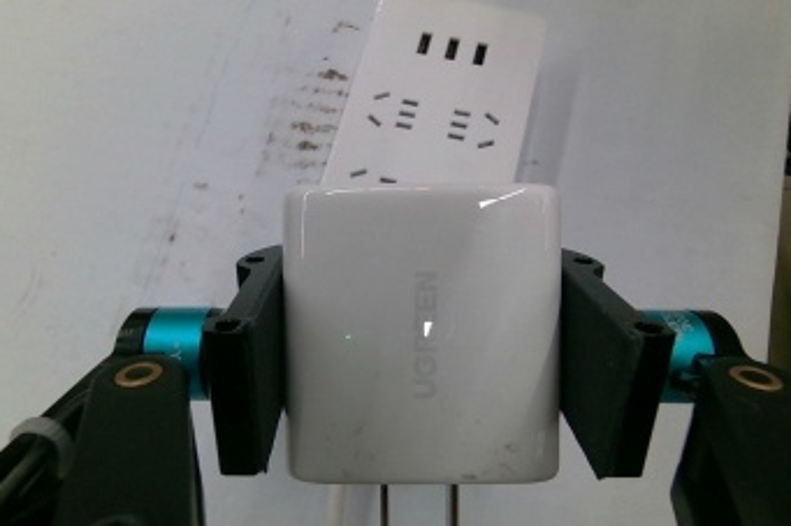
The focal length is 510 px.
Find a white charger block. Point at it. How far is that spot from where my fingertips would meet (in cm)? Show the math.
Where the fingertips would meet: pixel (411, 311), depth ≈ 11.4 cm
White charger block: pixel (421, 263), depth ≈ 8.9 cm
Forward = object depth − fingertip depth = 8.9 − 11.4 = -2.5 cm
Right of the fingertips ≈ 0.0 cm
Down from the fingertips ≈ -1.0 cm
Straight-line distance = √(forward² + right² + down²) = √((-2.5)² + 0.0² + (-1.0)²) = 2.7 cm
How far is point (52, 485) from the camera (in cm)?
6.4
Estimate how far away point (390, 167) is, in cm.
23.5
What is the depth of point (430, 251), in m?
0.089
